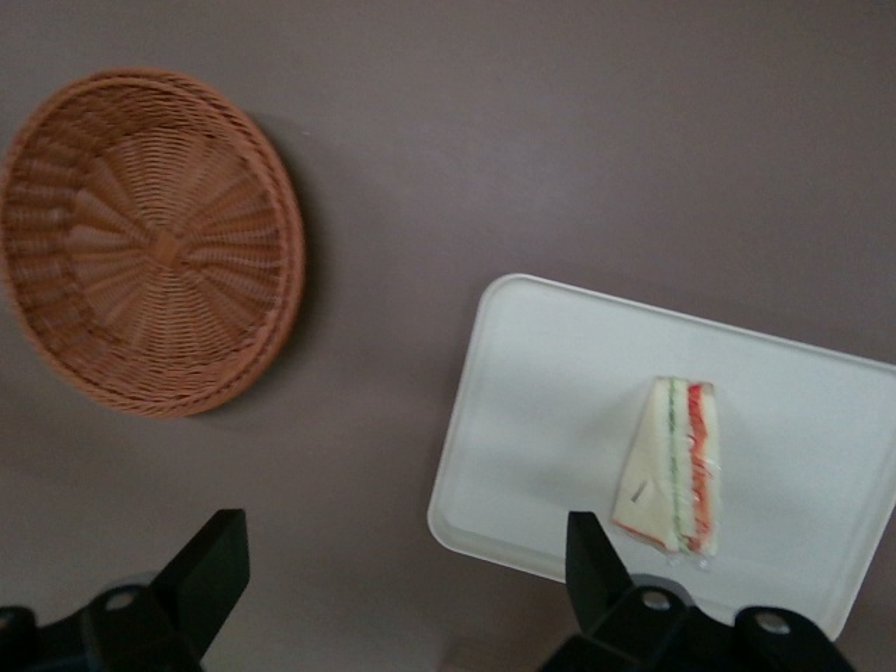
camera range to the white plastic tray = 19.0 inches
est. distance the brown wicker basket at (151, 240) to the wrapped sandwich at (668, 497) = 19.9 inches
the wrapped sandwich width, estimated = 2.9 inches
